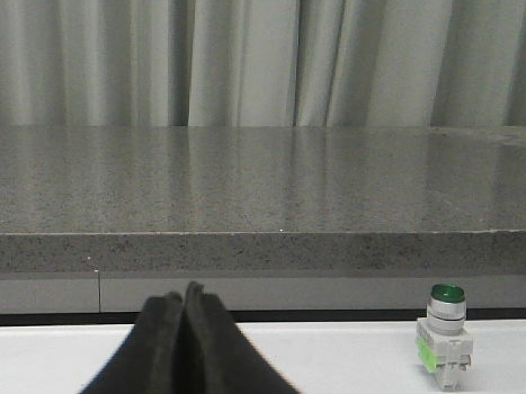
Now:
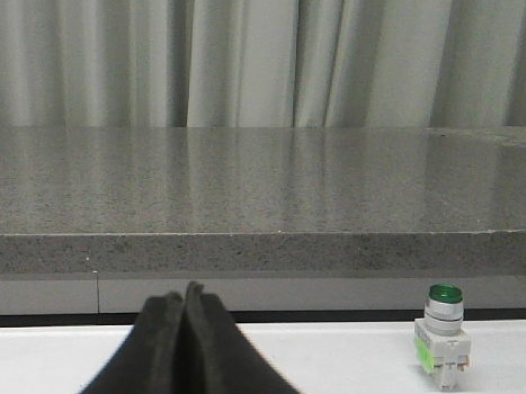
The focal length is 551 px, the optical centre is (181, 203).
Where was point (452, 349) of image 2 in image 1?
[454, 349]
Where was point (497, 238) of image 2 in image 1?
[499, 237]
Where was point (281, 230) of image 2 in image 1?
[282, 229]
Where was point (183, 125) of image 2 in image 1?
[184, 124]
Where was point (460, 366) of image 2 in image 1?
[462, 365]
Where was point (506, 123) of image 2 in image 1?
[506, 123]
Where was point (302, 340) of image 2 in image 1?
[304, 339]
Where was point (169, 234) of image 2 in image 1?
[171, 233]
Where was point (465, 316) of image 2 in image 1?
[467, 316]
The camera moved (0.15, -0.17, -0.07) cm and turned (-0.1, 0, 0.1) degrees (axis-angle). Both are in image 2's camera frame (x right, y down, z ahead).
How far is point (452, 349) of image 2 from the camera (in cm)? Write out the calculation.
Match in image 1: (454, 349)
Lens distortion: small
Corrected for the turn = (454, 349) rotated by (0.1, 0, -0.1) degrees = (454, 347)
Disparity in x = 454 - 452 = 2 px, too small to triangulate
Depth: about 43.0 cm
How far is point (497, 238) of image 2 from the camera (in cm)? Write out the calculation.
Match in image 1: (499, 237)
Lens distortion: small
Corrected for the turn = (499, 237) rotated by (0.1, 0, -0.1) degrees = (499, 235)
Disparity in y = 235 - 238 = -3 px, too small to triangulate
Depth: about 51.9 cm
